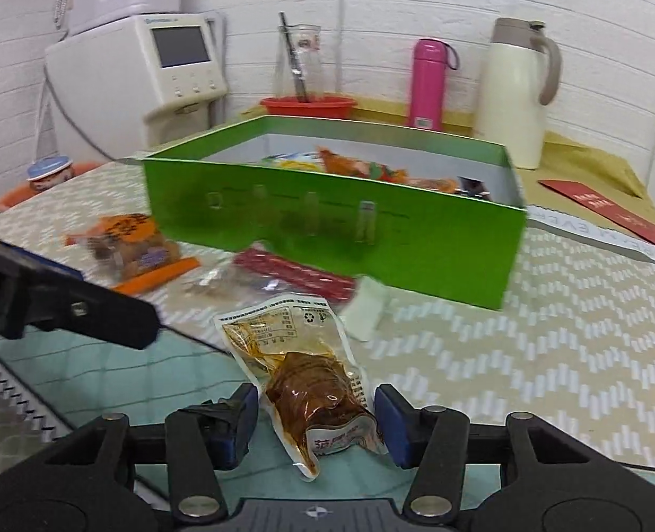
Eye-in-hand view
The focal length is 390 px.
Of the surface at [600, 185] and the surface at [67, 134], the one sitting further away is the surface at [67, 134].
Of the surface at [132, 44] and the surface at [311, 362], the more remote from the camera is the surface at [132, 44].
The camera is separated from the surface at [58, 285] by 99 millimetres.
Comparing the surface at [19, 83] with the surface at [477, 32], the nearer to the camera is the surface at [477, 32].
